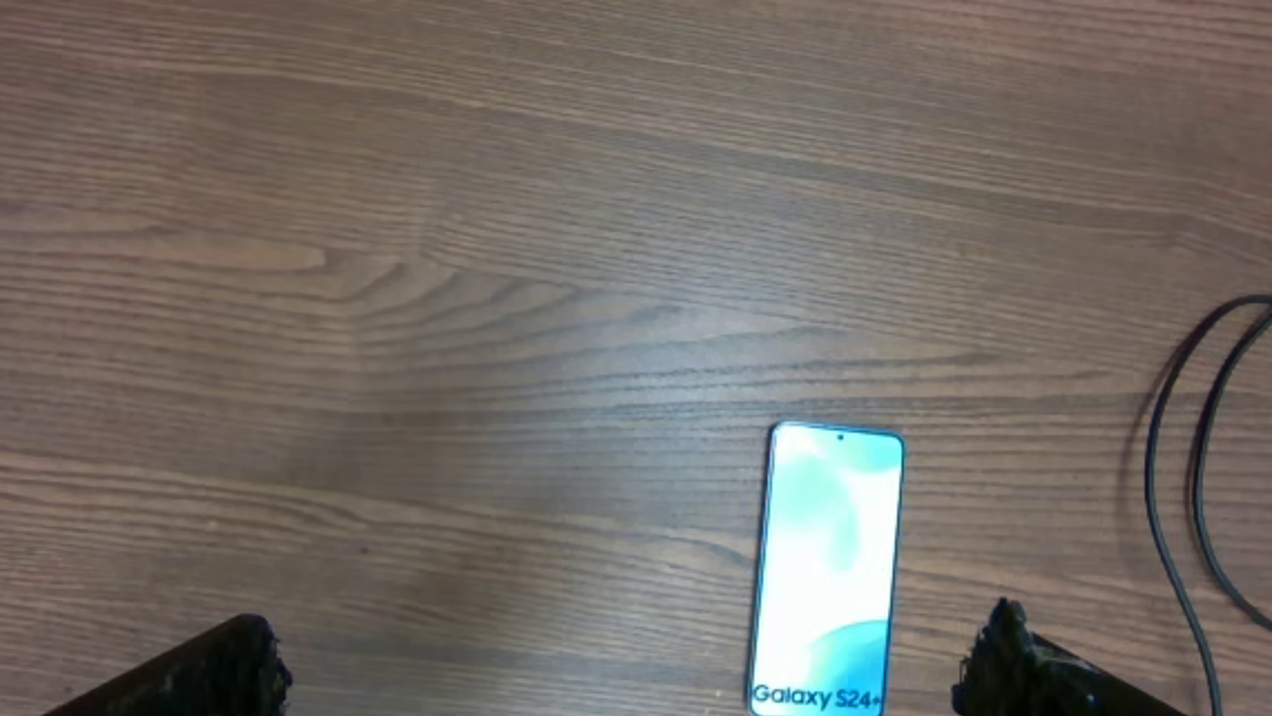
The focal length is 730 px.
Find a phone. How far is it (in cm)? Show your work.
Position in the image: (820, 656)
Edge pixels: (760, 568), (894, 581)
Size in the image = sqrt((894 - 760)^2 + (581 - 568)^2) = 135 px
True size ≈ 7.4 cm
Distance = focal length * true size / size in the image = 730 * 7.4 / 135 = 40.0 cm
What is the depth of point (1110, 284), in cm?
42.7
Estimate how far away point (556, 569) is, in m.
0.38
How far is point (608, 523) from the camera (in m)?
0.39
